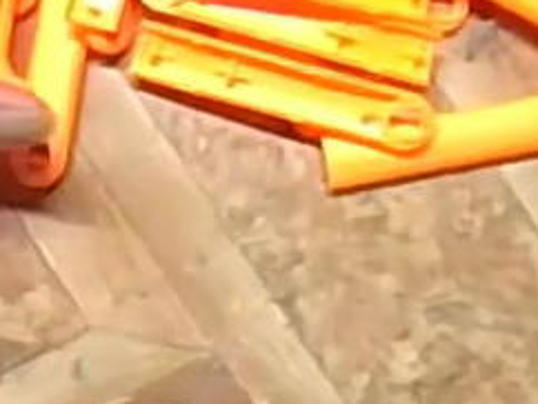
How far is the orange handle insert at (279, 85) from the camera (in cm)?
33.8
